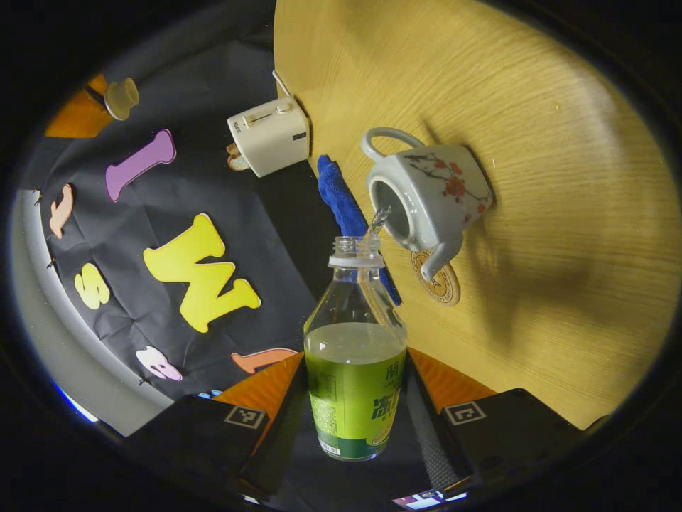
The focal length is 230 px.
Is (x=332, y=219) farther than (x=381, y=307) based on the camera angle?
Yes

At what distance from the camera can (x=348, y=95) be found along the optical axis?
203 mm

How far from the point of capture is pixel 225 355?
60.7 centimetres

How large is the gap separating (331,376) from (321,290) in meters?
0.518

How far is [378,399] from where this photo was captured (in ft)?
0.320

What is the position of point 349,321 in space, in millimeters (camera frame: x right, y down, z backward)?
(4, 36, -107)

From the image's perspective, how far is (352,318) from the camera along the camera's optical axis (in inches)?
4.20

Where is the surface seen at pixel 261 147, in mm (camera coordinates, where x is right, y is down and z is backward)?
(-156, -238, -370)

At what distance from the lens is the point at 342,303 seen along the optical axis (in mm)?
111

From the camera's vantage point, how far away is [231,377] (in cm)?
63.0

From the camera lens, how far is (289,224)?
22.69 inches

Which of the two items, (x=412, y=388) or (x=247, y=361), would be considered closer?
(x=412, y=388)

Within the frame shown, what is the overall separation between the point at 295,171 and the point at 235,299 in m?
0.435

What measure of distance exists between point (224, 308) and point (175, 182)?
0.443 m

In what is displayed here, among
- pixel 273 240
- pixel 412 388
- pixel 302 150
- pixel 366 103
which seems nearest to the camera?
pixel 412 388

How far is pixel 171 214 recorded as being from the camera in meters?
0.501

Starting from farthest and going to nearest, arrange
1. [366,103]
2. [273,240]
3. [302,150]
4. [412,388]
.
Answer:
1. [273,240]
2. [302,150]
3. [366,103]
4. [412,388]

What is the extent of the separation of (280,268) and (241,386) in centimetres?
51.3

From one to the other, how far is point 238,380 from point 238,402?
30.62 inches

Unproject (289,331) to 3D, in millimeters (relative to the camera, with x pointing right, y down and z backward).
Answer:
(-154, 253, -619)

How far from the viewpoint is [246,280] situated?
1.894ft

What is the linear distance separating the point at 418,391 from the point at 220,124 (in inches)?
28.40

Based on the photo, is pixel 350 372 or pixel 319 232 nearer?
pixel 350 372
